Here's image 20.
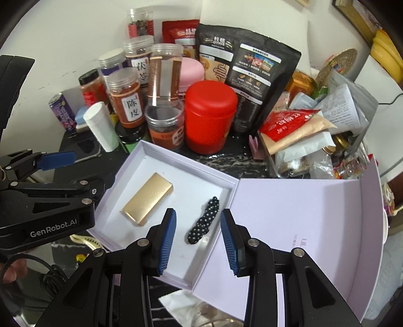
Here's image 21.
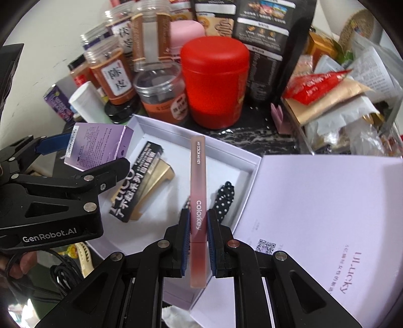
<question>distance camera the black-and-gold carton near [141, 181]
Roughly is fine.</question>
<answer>192 mm</answer>
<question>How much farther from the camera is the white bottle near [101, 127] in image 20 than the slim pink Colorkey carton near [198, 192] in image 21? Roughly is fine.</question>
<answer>165 mm</answer>
